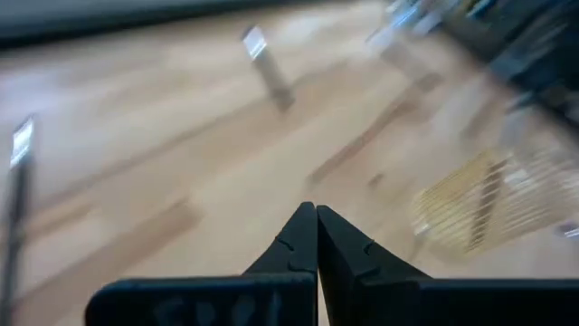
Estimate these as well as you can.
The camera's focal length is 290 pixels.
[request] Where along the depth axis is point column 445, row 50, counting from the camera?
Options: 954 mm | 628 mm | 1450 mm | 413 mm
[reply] 413 mm
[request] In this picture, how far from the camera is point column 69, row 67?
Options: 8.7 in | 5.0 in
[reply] 8.7 in
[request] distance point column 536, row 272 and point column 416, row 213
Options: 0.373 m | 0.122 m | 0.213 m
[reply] 0.122 m
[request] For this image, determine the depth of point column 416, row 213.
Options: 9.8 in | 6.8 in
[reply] 9.8 in
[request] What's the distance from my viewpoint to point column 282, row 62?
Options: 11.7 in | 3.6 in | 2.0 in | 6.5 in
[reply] 11.7 in
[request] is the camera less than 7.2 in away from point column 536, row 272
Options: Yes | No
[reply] No
